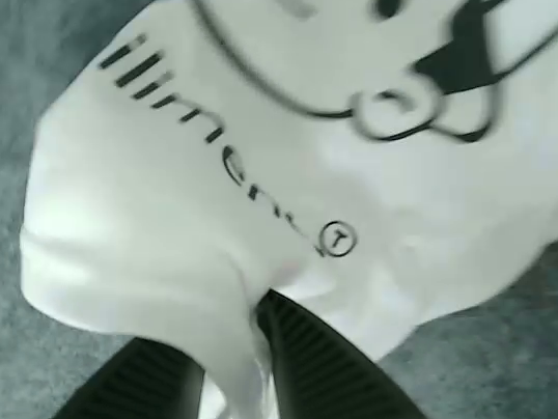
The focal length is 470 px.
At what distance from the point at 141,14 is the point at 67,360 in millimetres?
145

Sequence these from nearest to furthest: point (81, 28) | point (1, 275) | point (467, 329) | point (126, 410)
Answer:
1. point (126, 410)
2. point (81, 28)
3. point (1, 275)
4. point (467, 329)

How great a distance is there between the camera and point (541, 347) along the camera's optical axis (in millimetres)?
209

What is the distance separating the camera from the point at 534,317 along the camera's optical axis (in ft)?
0.665

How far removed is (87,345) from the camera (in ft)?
0.645

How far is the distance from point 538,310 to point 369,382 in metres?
0.141

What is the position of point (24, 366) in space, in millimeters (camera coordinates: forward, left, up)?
(199, 110, -68)

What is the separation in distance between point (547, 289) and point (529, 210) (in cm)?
4.6

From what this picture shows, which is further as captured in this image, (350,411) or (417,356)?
(417,356)

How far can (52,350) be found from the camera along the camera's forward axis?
0.196 meters

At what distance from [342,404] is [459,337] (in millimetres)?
134

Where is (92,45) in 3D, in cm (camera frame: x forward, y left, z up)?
(14.9, 5.9, 5.2)

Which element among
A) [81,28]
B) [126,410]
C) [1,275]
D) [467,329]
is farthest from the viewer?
[467,329]

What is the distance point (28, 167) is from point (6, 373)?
9.9 cm

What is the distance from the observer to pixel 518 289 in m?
0.197

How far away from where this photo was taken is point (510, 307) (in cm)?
20.0

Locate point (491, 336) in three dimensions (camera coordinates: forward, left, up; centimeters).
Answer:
(20.6, -9.2, -5.5)

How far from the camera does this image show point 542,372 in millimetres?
215

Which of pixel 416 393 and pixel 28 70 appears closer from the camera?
pixel 28 70

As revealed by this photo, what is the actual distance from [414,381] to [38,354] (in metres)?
0.166

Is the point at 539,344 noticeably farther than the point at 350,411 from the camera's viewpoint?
Yes

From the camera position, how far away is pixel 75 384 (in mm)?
205

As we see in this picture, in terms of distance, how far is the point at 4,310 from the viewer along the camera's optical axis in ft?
0.615
